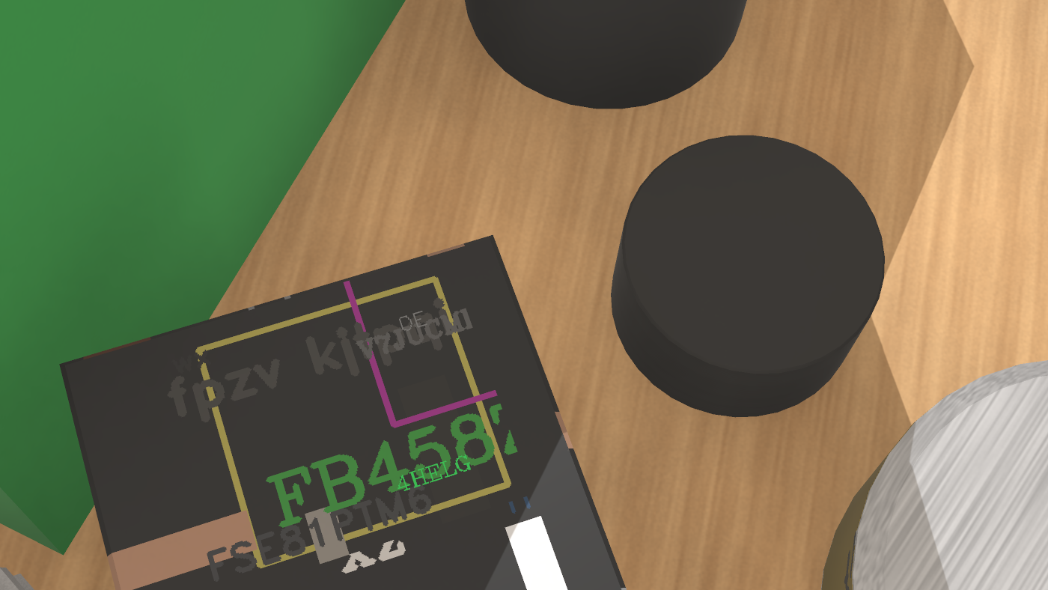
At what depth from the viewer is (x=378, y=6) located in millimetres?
317

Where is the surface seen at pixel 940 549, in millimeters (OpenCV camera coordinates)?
(67, 41, 252)

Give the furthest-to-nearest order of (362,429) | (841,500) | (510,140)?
(510,140), (841,500), (362,429)

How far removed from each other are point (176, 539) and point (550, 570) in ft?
0.17

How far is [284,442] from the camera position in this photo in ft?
0.71

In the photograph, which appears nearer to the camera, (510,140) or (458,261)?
(458,261)

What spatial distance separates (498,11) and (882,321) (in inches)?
3.80

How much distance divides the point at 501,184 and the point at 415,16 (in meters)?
0.04

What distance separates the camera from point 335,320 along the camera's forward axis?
225 millimetres

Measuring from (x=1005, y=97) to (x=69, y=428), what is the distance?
0.652ft

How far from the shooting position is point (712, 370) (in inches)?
10.94

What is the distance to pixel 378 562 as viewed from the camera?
0.21m

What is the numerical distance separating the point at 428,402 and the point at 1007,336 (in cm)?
13.7

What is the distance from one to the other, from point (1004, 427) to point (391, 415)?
0.11 meters

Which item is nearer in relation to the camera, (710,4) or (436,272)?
(436,272)

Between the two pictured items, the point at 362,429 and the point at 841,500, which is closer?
the point at 362,429

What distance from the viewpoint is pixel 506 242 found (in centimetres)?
31.0

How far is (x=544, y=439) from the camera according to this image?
8.63 inches

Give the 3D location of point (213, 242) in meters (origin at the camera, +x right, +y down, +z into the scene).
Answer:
(-0.056, -0.009, 0.286)

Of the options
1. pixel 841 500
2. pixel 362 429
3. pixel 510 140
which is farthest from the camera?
pixel 510 140

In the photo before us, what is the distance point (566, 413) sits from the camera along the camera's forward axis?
0.30 m

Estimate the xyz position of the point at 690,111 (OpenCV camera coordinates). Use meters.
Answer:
(0.034, -0.038, 0.324)

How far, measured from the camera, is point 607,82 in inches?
12.35
